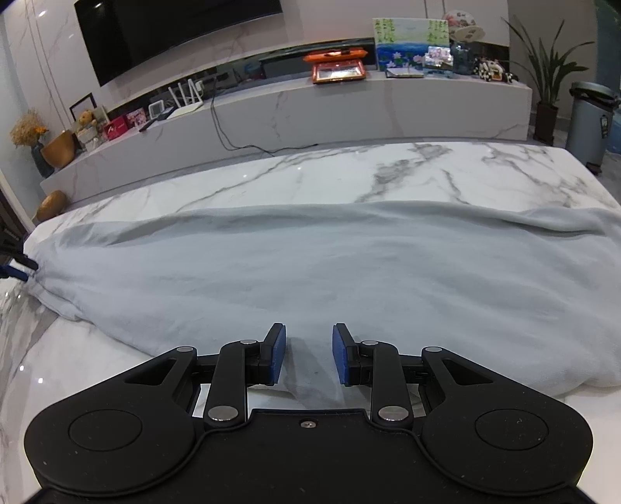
- pixel [244, 260] camera distance: 25.9cm
- farther from lens, pixel [125, 120] or pixel [467, 328]: Pixel [125, 120]
- pixel [340, 138] depth: 133.9cm
- depth of pixel [421, 97]: 112.6cm
- distance from pixel [340, 138] to pixel [244, 260]: 125.4cm
- pixel [273, 259] depth from viewpoint: 25.4cm
